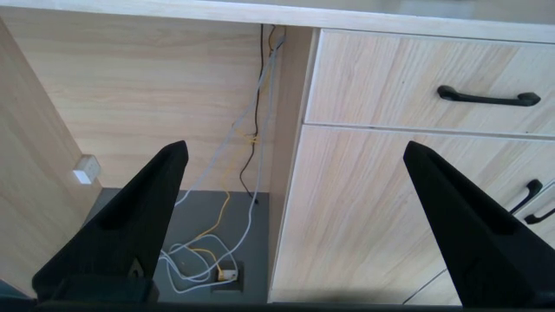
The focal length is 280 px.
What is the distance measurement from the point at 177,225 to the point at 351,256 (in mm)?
730

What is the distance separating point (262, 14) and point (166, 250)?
3.345 feet

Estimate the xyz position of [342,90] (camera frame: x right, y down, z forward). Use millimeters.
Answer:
(79, -93, 348)

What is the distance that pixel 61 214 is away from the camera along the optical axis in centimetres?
97.4

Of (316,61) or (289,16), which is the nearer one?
(289,16)

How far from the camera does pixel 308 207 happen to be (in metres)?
0.55

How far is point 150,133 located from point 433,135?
907mm

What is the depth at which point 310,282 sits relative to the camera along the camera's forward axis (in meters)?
0.80

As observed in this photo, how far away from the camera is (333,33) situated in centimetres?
29.1

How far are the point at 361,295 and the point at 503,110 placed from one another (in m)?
0.70

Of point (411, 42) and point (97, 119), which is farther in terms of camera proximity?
point (97, 119)

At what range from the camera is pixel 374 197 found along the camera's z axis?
535mm

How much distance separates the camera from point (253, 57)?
798 millimetres

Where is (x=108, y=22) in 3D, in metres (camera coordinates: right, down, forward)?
(-0.441, -0.381, 0.735)

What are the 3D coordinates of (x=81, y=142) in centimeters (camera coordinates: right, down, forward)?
(-72.4, -9.2, 104.3)

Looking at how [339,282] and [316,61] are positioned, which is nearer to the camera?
[316,61]

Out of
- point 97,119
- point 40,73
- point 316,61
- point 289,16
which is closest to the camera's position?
point 289,16

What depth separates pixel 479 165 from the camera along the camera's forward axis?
470mm

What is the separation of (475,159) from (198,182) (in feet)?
3.27

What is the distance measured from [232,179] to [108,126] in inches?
19.37

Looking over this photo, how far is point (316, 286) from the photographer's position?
0.81 metres

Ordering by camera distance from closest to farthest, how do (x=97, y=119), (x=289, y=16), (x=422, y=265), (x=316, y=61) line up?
(x=289, y=16) → (x=316, y=61) → (x=422, y=265) → (x=97, y=119)

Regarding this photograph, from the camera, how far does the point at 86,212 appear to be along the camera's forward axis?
43.49 inches
